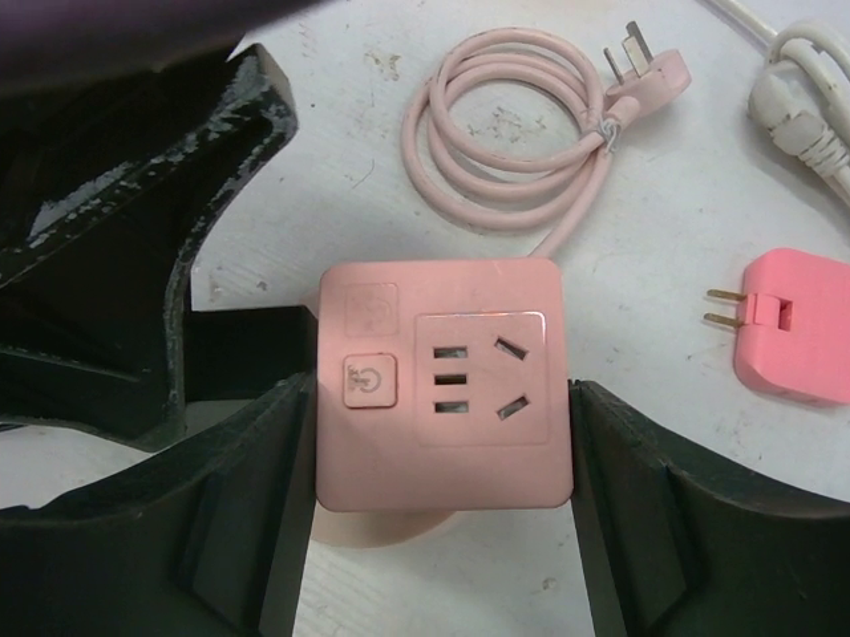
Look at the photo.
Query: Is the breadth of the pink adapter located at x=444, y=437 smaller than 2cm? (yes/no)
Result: no
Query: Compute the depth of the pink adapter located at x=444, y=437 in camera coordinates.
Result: Roughly 0.131m.
